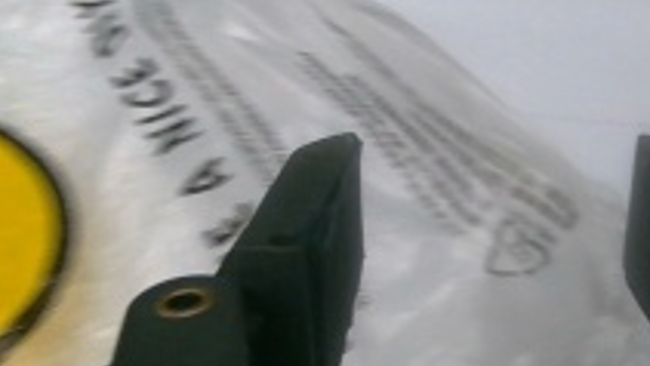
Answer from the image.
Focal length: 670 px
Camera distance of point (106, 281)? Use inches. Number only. 8
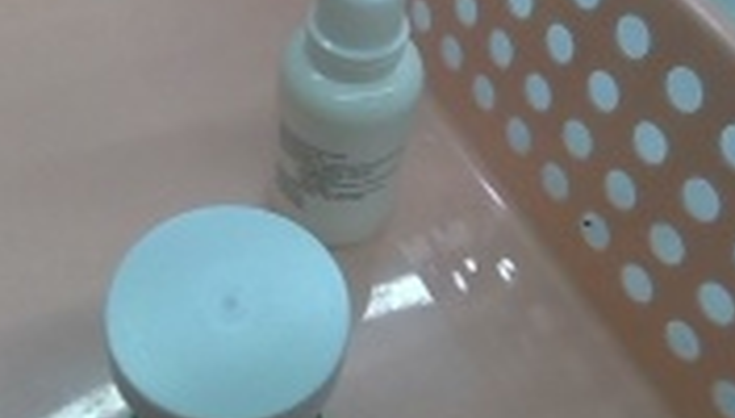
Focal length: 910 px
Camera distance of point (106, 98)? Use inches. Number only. 9
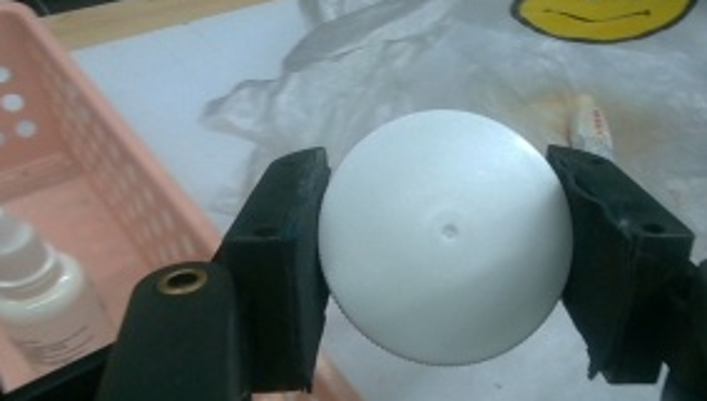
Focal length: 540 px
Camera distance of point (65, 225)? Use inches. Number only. 11
